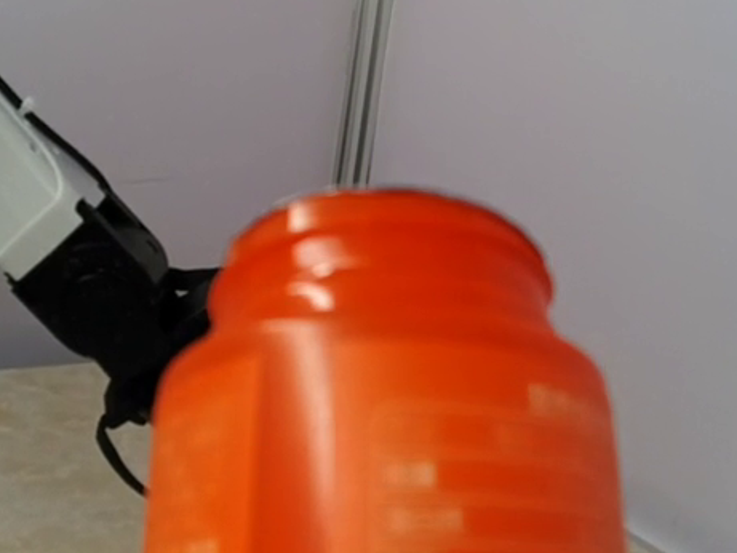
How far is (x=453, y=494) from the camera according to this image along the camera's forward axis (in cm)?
6.5

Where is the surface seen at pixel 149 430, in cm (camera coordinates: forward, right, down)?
(68.6, -18.9, 13.3)

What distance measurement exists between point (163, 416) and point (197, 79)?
802 mm

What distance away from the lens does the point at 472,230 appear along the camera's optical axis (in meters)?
0.084

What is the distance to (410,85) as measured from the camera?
89.4cm

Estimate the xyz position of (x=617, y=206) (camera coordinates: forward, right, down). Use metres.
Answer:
(0.666, 0.209, -0.058)

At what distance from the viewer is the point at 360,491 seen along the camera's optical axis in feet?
0.212

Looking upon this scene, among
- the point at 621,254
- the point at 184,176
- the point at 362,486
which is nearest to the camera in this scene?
the point at 362,486

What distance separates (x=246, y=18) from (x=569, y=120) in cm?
36.8

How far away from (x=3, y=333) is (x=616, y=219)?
0.604 meters

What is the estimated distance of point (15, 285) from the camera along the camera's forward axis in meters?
0.378

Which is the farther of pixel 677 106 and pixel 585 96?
pixel 585 96

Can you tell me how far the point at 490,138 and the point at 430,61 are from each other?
131 mm

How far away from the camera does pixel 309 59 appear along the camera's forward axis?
91.0 cm

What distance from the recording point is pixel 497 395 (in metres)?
0.070

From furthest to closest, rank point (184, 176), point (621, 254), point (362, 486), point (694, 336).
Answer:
point (184, 176), point (621, 254), point (694, 336), point (362, 486)

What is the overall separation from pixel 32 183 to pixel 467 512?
35.6cm

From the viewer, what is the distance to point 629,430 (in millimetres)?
663

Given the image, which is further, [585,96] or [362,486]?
[585,96]

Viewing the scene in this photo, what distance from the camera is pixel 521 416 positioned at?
0.230 feet

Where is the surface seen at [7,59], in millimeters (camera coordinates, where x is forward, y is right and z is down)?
(716, -341, -203)

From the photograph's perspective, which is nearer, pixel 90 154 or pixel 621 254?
pixel 621 254

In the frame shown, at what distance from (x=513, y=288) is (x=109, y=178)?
789 mm
